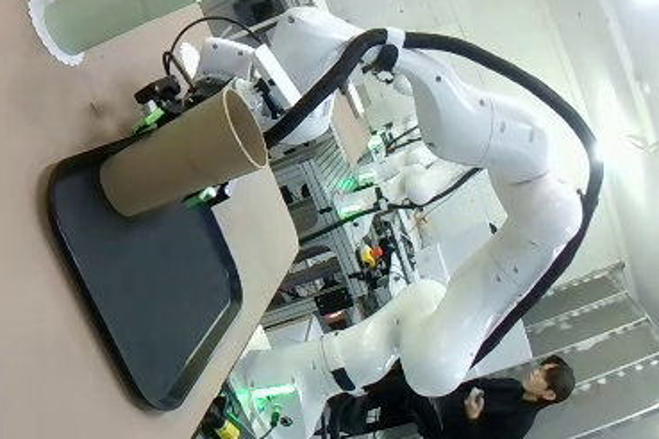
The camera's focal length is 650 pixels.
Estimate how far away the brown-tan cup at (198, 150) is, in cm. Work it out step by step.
Physical size ≈ 16.8 cm
Edges: (108, 196), (255, 122)
Size in the image = √((255 − 108)² + (196 − 122)²) = 165 px
Depth = focal length × physical size / size in the image = 650 × 16.8 / 165 = 66.2 cm
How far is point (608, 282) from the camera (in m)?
5.39
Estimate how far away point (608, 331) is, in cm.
481.8
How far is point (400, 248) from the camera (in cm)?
297.7
